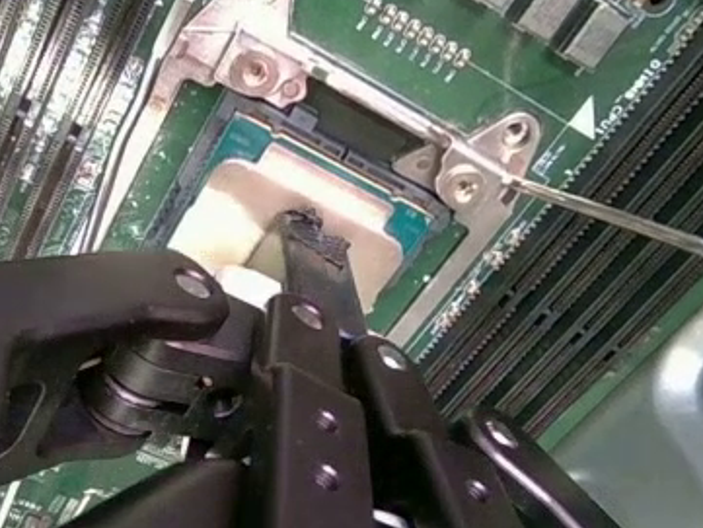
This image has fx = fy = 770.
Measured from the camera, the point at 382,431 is 10.8 cm away.
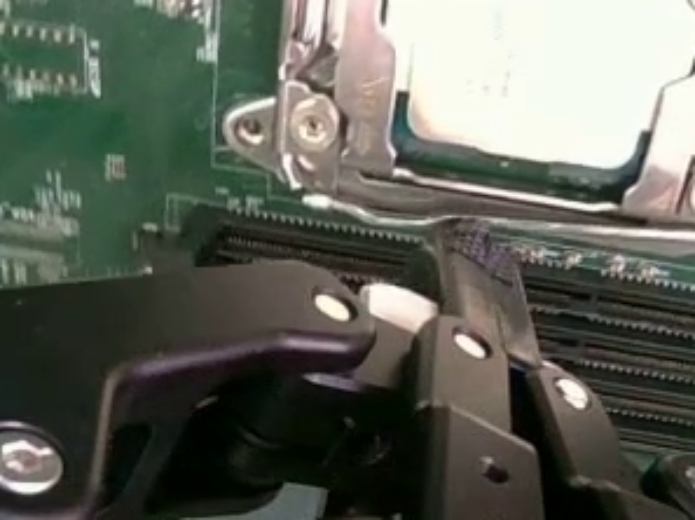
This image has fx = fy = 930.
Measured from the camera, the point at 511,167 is 16.0 cm away.
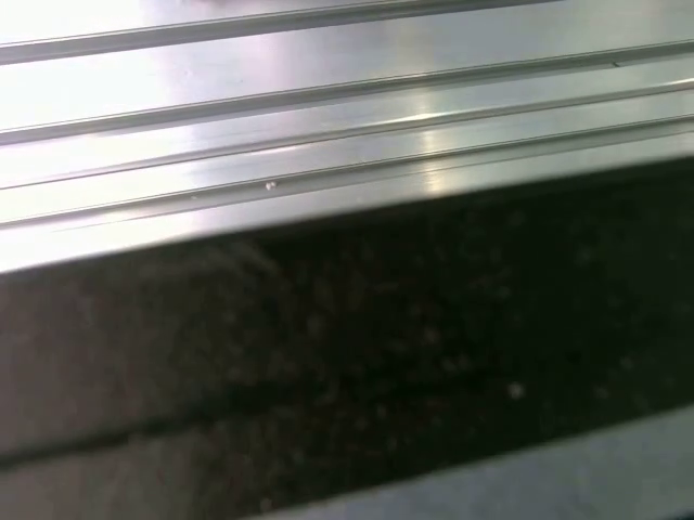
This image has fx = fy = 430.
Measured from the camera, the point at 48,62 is 19.4 cm away.
